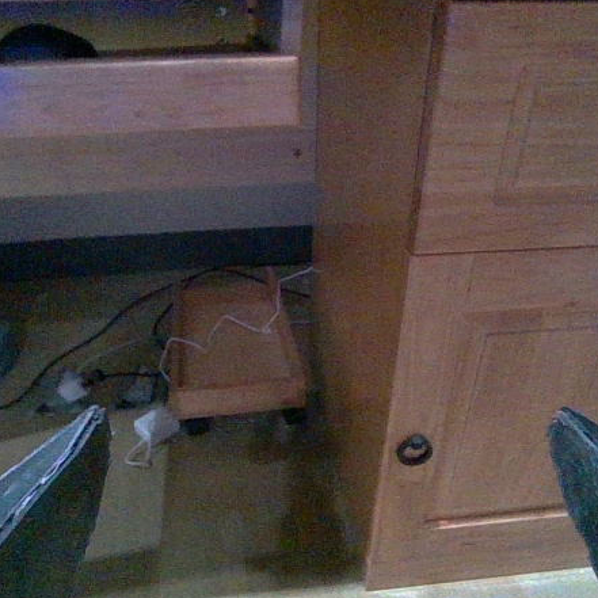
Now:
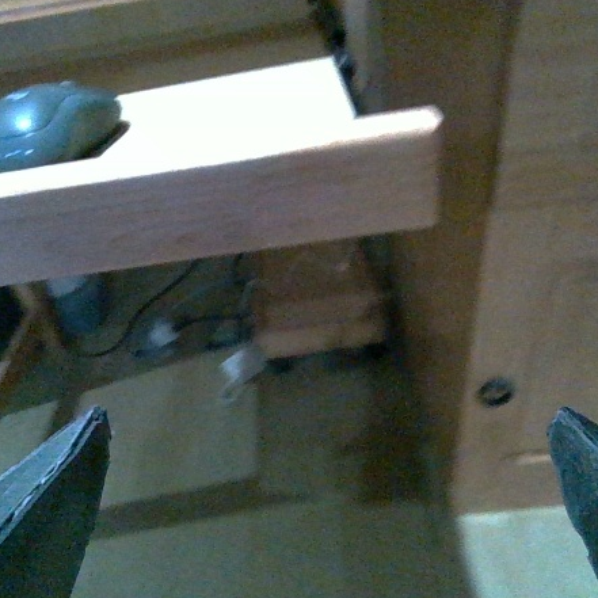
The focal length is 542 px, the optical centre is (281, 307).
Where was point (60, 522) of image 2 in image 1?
on the gripper
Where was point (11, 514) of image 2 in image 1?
on the gripper
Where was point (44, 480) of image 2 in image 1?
on the gripper
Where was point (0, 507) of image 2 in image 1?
on the gripper
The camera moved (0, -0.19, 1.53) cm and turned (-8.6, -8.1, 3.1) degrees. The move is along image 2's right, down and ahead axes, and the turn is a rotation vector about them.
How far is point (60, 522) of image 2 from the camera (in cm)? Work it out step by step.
In image 1: it moves with the camera, so can't triangulate
Depth by eye ≈ 8.2 cm
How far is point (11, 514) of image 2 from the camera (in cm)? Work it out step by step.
In image 1: it moves with the camera, so can't triangulate
Depth by eye ≈ 7.1 cm
